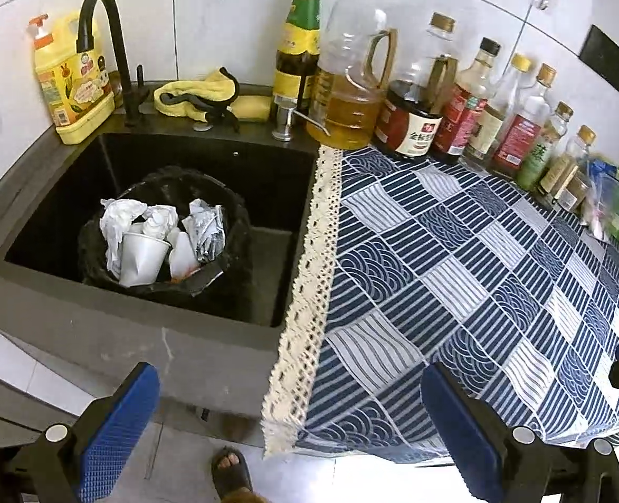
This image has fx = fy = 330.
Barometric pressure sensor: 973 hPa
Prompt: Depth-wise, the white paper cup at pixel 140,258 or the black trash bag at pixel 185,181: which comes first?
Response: white paper cup

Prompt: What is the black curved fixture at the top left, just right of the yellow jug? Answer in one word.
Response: Faucet

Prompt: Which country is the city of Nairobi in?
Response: Kenya

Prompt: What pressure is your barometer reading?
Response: 973 hPa

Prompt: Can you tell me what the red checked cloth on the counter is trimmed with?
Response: The patterned cloth is blue and white, not red, and it has a cream lace trim.

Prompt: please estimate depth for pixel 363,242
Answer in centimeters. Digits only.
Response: 39

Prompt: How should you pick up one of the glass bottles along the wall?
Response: Grip it firmly and keep it upright.

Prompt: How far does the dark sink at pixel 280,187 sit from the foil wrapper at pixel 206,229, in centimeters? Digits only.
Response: 17

